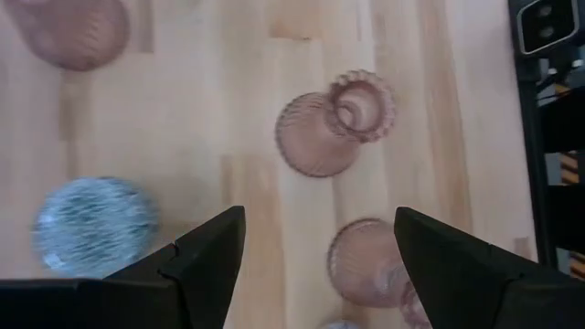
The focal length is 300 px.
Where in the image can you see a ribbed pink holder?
(331, 123)

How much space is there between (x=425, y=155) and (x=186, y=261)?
0.793ft

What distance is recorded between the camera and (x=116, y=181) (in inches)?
7.12

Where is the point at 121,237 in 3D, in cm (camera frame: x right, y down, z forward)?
(-10.4, 4.2, 17.6)

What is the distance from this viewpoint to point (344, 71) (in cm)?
25.1

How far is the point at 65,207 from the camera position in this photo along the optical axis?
17.1 centimetres

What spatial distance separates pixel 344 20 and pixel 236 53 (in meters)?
0.10

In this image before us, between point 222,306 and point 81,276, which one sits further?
point 81,276

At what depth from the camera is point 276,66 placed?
240 mm

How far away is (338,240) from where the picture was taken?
0.793ft

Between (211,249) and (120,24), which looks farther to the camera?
(120,24)

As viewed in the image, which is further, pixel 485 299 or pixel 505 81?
pixel 505 81

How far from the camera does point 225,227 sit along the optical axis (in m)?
0.09

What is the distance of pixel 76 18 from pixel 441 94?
300 millimetres

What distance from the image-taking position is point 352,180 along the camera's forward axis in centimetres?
24.7

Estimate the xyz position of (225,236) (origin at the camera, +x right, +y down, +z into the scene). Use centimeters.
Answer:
(-2.0, 2.0, 8.4)

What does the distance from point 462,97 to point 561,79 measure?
0.274 feet

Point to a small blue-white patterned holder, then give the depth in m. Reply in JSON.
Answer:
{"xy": [92, 225], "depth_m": 0.173}

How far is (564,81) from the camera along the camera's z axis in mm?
259
